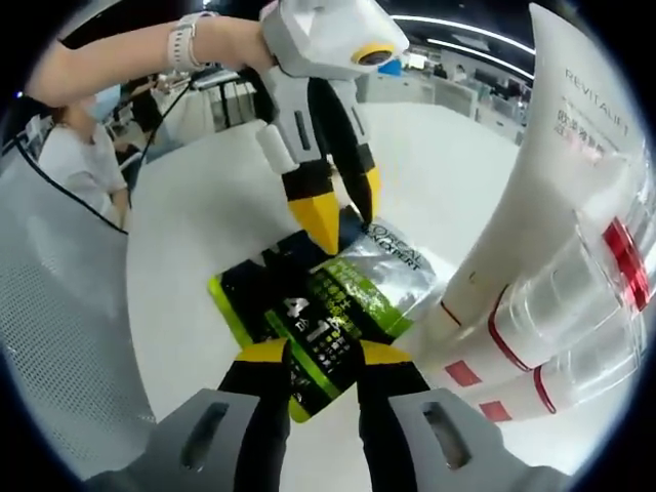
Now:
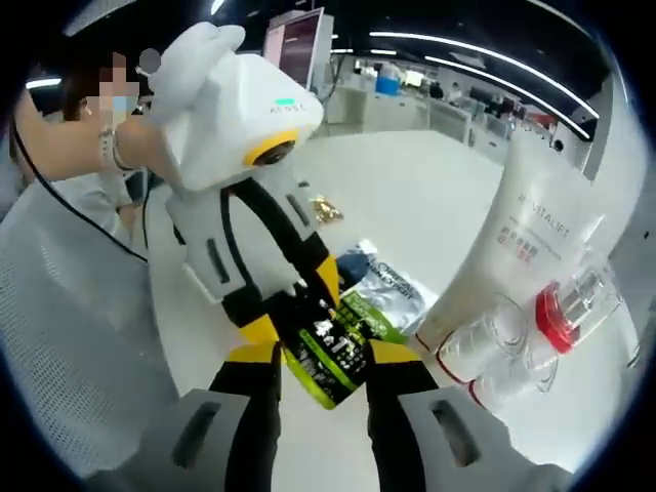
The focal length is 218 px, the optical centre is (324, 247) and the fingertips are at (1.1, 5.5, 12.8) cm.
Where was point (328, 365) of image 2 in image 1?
[301, 359]
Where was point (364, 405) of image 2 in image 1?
[355, 406]
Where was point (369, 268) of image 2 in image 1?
[362, 231]
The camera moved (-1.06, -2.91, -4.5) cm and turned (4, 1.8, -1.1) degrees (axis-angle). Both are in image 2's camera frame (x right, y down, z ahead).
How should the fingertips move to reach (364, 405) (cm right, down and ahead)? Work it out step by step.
Match in image 1: (355, 406)
Lens distortion: too large to triangulate
Depth by eye ≈ 13.9 cm
Right of the camera ≈ 3.2 cm
Down from the camera ≈ 12.7 cm
From the fingertips = (right, down, depth) - fingertips = (3.2, 12.7, 13.9) - (1.1, 5.5, 12.8) = (2.1, 7.2, 1.1) cm
Is that point where the fingertips would close? no
